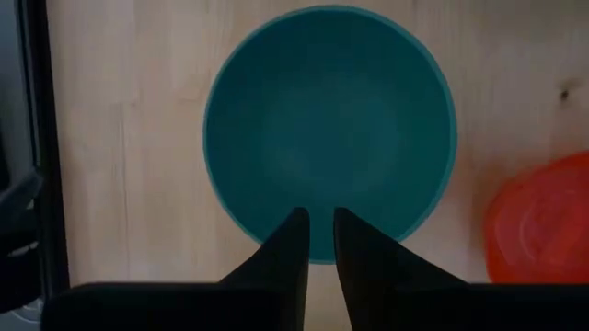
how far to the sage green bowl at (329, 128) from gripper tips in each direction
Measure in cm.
1.5 centimeters to the right, 0.6 centimeters up and 13.2 centimeters forward.
